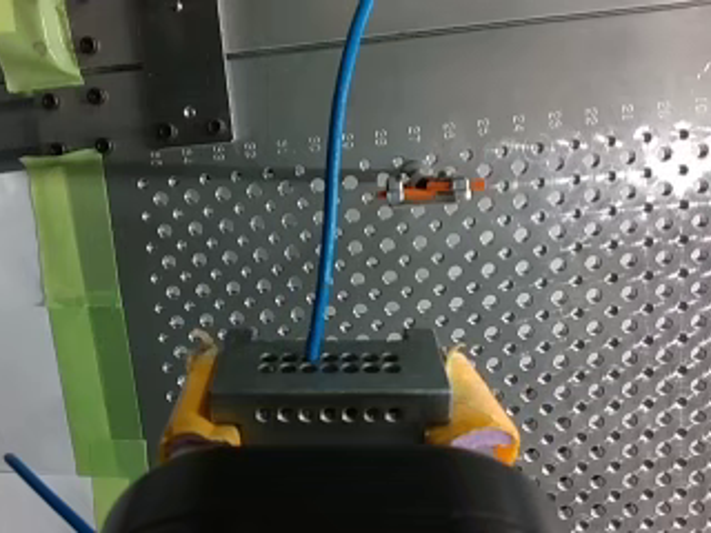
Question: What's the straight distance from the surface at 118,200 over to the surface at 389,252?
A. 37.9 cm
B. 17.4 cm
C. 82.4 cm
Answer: B

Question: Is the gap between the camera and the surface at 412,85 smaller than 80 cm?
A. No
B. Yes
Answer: B

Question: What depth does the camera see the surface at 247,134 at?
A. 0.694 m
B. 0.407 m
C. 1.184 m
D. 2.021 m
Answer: B

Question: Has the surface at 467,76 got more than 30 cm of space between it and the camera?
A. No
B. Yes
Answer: B

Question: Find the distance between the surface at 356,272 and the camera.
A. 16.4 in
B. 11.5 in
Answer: A

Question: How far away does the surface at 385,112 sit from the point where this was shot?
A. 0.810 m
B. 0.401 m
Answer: B

